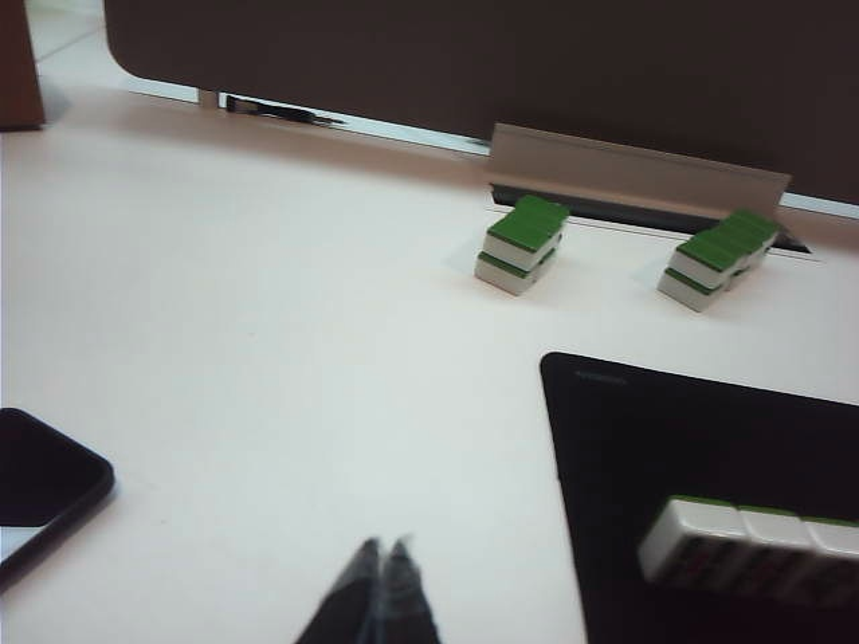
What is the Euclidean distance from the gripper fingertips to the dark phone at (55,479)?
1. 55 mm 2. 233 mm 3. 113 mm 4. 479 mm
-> 2. 233 mm
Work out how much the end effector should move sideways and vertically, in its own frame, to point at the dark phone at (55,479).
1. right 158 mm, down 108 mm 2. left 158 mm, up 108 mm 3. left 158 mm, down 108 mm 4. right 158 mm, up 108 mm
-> 3. left 158 mm, down 108 mm
